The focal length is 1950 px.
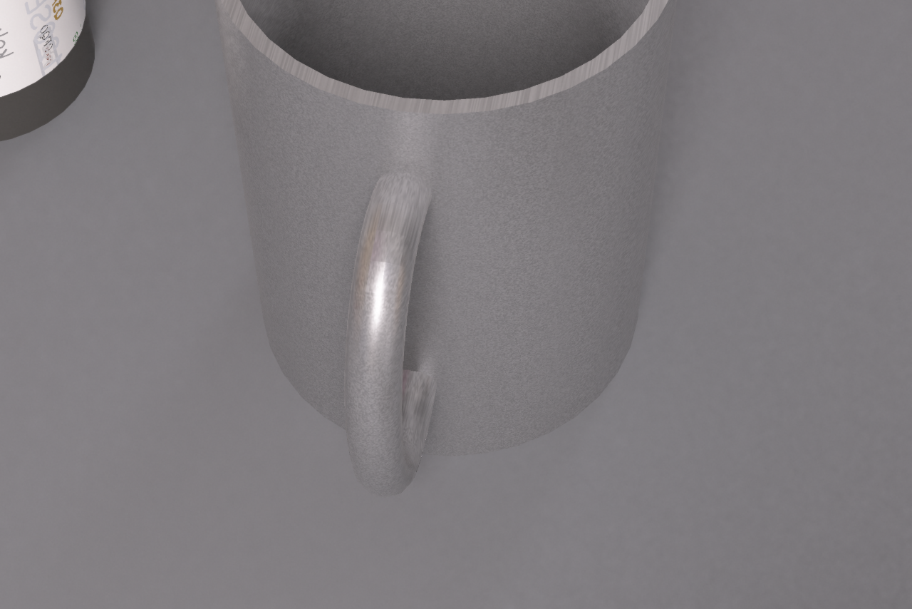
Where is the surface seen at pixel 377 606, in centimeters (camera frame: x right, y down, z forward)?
(-1.6, 6.1, 39.3)

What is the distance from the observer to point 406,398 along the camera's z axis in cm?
38.6

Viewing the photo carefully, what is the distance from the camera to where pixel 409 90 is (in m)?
0.439

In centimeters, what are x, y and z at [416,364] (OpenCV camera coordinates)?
(-0.8, 1.2, 38.5)

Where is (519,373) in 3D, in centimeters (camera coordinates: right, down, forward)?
(1.3, 1.4, 39.2)

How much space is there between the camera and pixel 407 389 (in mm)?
386

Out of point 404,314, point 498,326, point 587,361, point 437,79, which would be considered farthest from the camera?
point 437,79

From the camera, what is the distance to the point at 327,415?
1.370ft

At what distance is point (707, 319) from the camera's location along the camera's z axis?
17.06 inches

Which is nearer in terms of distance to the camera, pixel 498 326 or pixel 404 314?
pixel 404 314

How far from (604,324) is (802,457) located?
53 millimetres

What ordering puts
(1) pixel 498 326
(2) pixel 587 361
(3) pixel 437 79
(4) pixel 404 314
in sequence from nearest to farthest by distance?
(4) pixel 404 314 < (1) pixel 498 326 < (2) pixel 587 361 < (3) pixel 437 79

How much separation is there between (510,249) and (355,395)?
44mm

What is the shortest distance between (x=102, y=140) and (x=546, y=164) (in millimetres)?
160

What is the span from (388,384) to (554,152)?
0.050 m

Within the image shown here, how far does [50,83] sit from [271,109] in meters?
0.134

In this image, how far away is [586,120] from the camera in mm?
336

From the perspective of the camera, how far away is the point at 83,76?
1.546 ft

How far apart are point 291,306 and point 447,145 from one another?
0.077 metres

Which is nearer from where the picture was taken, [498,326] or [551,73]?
[498,326]

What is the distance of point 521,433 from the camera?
41.1cm

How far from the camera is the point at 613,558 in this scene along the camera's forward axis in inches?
15.72

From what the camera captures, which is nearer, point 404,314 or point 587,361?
point 404,314
